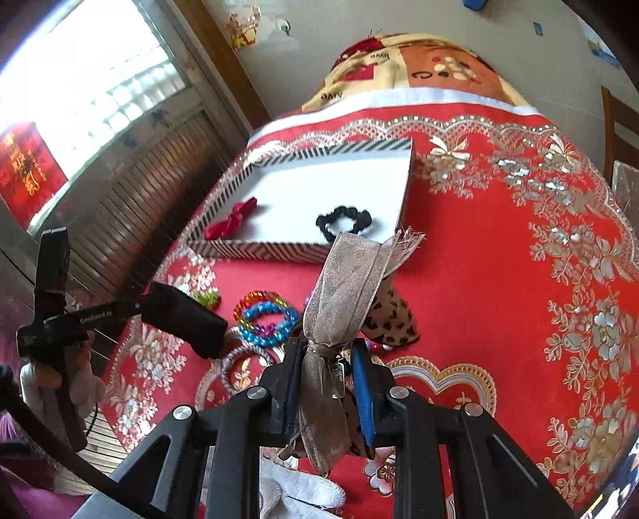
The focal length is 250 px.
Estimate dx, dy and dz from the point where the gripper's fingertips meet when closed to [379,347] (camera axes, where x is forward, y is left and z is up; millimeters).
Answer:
(66, -47, -17)

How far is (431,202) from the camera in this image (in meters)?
0.268

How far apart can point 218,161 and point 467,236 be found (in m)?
0.763

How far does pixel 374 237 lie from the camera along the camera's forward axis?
0.264 meters

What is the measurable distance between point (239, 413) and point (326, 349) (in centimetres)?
5.2

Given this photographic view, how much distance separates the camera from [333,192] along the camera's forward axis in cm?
34.2

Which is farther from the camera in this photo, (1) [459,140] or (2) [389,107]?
(2) [389,107]

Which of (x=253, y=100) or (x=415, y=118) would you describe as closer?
(x=415, y=118)

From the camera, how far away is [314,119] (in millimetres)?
463

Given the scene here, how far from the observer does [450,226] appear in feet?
0.781

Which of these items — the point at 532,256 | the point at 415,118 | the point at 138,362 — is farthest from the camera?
the point at 415,118

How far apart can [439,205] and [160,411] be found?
0.432 m

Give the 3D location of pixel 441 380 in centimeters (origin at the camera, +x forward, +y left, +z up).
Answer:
(16.1, -9.1, -7.4)

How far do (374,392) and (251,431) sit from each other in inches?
1.65

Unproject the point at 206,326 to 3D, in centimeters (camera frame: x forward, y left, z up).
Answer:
(23.6, 12.1, -4.5)

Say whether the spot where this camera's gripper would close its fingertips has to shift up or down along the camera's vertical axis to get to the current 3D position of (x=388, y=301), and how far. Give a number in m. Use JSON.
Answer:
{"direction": "up", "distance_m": 0.026}

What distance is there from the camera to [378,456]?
14.4 centimetres

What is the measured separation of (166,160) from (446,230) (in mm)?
690

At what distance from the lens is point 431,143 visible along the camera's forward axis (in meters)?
0.336

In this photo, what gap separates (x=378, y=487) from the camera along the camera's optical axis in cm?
12.9

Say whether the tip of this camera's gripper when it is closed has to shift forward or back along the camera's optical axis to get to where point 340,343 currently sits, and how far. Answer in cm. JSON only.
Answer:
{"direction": "back", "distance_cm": 2.0}

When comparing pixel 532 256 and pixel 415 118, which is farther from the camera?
pixel 415 118

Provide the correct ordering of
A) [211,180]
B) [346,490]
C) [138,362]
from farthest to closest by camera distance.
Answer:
1. [211,180]
2. [138,362]
3. [346,490]

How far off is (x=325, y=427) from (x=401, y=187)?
0.298m

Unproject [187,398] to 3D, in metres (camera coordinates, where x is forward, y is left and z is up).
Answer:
(0.231, 0.154, -0.132)

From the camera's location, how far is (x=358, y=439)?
106 millimetres

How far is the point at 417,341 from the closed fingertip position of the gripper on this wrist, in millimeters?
96
